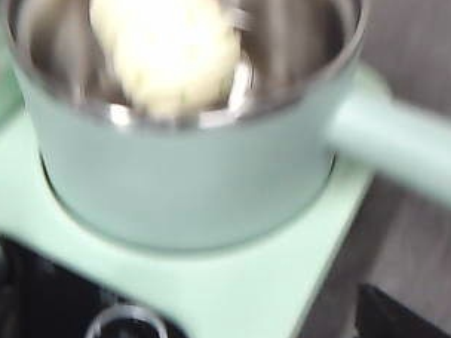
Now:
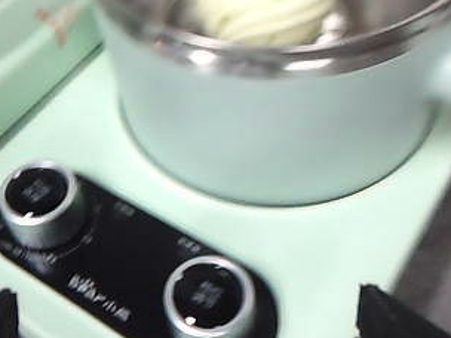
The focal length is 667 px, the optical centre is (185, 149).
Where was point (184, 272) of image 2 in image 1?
[102, 324]
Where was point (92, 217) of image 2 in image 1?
[13, 273]
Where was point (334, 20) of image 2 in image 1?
[241, 73]
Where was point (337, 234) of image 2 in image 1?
[250, 279]
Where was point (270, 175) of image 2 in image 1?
[185, 225]
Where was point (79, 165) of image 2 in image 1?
out of view
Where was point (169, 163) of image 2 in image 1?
[89, 216]
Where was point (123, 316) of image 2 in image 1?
out of view
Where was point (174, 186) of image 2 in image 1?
[95, 237]
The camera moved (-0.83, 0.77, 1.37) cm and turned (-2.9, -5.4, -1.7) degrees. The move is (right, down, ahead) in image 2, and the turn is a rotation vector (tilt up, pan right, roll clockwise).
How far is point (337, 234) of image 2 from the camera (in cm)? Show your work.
Same point in image 1: (250, 279)
Lens distortion: small
Without the rotation = (250, 279) rotated by (2.9, 5.4, 1.7) degrees = (310, 249)
Shift in x = 310 - 337 = -27 px
Pixels from centre = 310 - 185 = 125 px
Depth = (focal length * move right - pixels from centre * move ahead) / shift = (667 * (-0.83) - 125 * 1.37) / (-27) = (-553.61 - 171.25) / (-27) = -724.86 / (-27) = 26.8 cm
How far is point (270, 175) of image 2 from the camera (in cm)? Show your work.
Same point in image 1: (185, 225)
Lens distortion: small
Without the rotation = (185, 225) rotated by (2.9, 5.4, 1.7) degrees = (246, 192)
Shift in x = 246 - 270 = -24 px
Pixels from centre = 246 - 185 = 61 px
Depth = (focal length * move right - pixels from centre * move ahead) / shift = (667 * (-0.83) - 61 * 1.37) / (-24) = (-553.61 - 83.57) / (-24) = -637.18 / (-24) = 26.5 cm
